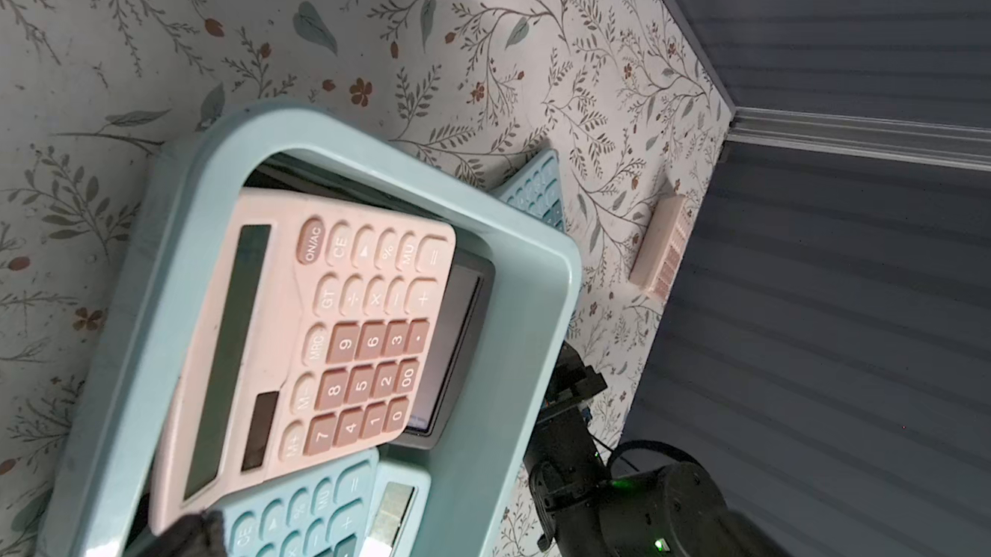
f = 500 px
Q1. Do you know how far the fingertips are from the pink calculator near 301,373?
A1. 5.3 in.

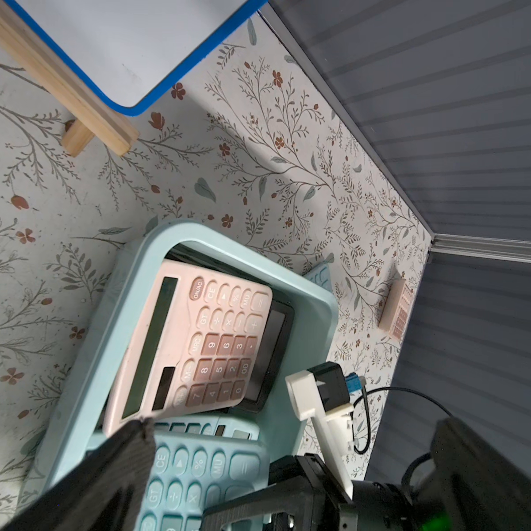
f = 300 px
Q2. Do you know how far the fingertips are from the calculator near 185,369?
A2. 6.8 in.

